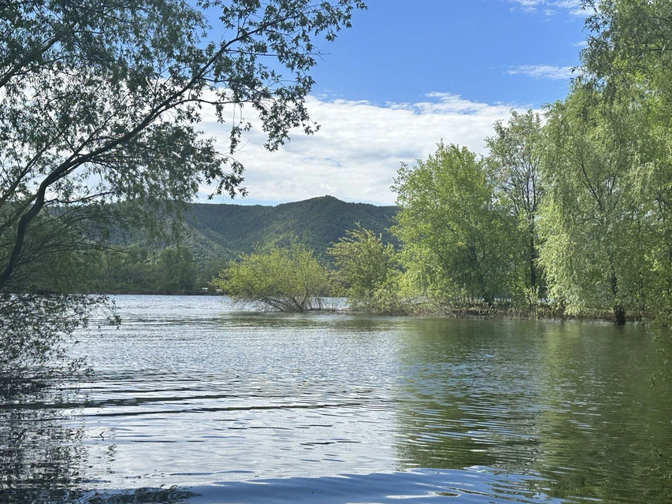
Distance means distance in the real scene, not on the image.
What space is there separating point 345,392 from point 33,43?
9.89 meters

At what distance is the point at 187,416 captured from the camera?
1212cm

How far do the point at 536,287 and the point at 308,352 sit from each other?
27956 millimetres

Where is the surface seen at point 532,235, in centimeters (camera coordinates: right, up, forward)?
(1609, 132, 5297)

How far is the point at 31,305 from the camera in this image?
12511 mm

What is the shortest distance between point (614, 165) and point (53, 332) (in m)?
31.8

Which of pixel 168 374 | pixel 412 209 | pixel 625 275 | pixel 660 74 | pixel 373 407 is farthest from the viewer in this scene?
pixel 412 209

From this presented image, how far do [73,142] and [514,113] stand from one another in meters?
49.4

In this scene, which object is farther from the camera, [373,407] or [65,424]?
[373,407]

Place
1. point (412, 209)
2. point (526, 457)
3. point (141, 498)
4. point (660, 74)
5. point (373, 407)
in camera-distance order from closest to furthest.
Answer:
point (141, 498)
point (526, 457)
point (373, 407)
point (660, 74)
point (412, 209)

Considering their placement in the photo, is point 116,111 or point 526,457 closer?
point 526,457

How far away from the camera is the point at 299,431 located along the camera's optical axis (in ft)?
35.7

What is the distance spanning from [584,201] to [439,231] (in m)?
16.4

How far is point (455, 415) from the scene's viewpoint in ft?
40.5

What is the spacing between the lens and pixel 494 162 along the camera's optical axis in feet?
182

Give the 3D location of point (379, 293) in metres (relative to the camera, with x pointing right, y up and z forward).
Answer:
(3.75, -3.58, 55.87)

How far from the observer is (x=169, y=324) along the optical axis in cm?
4143

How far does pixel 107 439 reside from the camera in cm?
1009

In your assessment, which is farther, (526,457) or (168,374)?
(168,374)

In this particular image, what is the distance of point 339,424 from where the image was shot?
1143cm

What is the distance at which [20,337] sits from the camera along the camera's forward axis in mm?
12441

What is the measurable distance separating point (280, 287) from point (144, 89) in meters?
50.1

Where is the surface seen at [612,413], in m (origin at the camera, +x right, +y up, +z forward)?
(5.34, -3.13, 12.47)
